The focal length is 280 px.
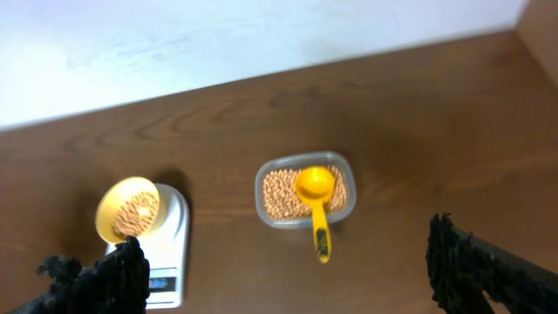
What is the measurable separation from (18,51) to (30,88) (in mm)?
113

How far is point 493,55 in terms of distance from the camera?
61.6 centimetres

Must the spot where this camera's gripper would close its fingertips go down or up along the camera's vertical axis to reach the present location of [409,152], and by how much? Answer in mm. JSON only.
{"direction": "up", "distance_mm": 41}

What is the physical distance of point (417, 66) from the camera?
2.085 feet

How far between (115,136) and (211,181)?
0.30m

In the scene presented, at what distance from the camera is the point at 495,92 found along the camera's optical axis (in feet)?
1.87

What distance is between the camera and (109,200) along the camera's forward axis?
20.07 inches

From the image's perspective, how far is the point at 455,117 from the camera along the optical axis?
55.8 cm

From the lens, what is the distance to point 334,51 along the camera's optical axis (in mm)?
659

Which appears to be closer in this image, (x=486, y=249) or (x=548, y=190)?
(x=486, y=249)

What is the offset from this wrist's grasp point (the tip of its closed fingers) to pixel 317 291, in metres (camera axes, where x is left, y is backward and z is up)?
(-0.066, -0.353, -0.181)

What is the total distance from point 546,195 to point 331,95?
41.2cm

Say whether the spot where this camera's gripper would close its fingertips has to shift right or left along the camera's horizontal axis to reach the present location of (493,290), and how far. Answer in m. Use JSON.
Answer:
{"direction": "right", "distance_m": 0.049}

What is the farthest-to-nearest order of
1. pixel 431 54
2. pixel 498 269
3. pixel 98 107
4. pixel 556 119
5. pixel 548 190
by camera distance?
1. pixel 98 107
2. pixel 431 54
3. pixel 556 119
4. pixel 548 190
5. pixel 498 269

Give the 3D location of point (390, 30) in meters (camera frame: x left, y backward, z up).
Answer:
(-0.252, -0.622, 0.277)

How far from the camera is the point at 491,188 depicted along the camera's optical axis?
0.47 m

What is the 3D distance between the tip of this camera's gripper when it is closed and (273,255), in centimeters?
41.5

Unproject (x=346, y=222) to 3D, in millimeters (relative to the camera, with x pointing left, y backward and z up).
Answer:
(-122, -491, -117)

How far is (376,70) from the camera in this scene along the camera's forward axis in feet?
2.13

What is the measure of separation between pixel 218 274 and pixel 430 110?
0.52 metres

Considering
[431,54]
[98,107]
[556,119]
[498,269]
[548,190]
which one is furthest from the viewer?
[98,107]

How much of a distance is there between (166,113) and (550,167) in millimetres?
772

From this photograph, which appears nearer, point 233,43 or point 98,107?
point 233,43

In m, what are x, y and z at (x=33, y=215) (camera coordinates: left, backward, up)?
(0.539, -0.622, -0.132)

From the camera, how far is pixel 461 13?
60.3cm

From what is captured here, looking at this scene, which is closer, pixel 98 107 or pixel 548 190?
pixel 548 190

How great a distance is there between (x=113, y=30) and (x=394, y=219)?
2.090ft
